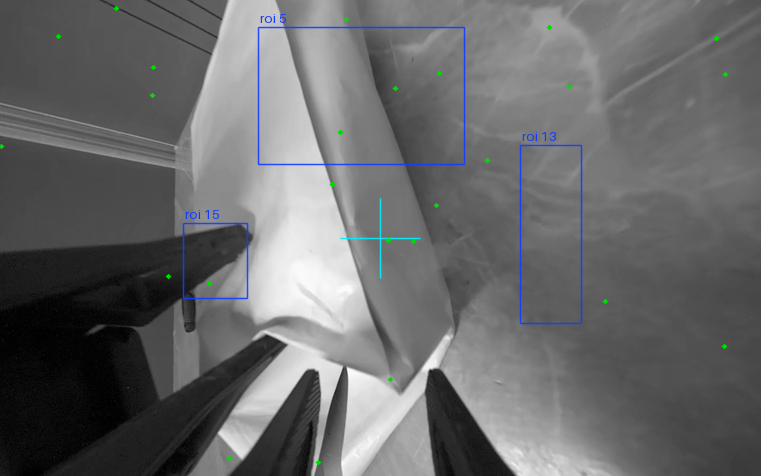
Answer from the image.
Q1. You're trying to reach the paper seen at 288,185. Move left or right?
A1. left

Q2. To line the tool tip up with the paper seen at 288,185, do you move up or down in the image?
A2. up

